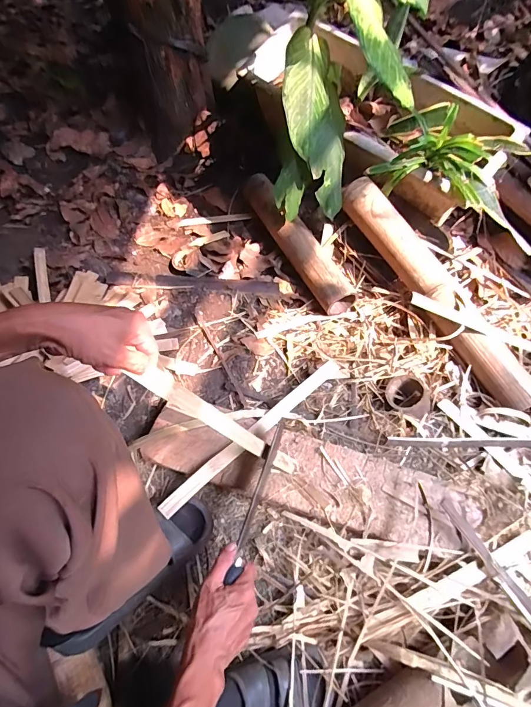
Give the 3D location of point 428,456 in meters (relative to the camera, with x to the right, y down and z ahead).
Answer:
(0.297, 0.187, 0.708)

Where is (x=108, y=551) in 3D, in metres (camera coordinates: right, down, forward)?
(-0.116, 0.147, 0.289)

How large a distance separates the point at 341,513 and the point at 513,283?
68.7 centimetres

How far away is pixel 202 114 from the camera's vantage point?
1.046m

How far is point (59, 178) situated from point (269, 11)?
81.7cm

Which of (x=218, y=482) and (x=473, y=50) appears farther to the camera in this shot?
(x=473, y=50)

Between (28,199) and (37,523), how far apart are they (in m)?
1.096

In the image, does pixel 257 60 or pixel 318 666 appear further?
pixel 257 60

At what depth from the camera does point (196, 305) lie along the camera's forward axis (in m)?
0.859

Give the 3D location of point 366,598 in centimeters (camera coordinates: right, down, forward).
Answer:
(14.9, 36.1, 57.5)

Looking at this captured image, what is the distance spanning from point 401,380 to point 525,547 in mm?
318

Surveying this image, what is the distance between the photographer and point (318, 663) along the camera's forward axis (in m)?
0.548

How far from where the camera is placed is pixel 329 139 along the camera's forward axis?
2.430 feet

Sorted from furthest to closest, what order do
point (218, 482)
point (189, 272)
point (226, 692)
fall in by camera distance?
point (189, 272) > point (218, 482) > point (226, 692)

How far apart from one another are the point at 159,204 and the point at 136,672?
0.982 m

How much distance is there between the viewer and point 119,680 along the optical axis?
0.543 metres

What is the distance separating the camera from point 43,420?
0.198m

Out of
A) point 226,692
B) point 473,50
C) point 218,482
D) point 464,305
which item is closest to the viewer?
point 226,692

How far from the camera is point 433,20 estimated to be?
4.143ft

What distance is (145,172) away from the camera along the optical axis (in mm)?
1139

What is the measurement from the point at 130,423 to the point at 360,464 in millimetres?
411

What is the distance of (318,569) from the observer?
60.4 centimetres

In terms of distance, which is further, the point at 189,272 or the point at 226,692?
the point at 189,272
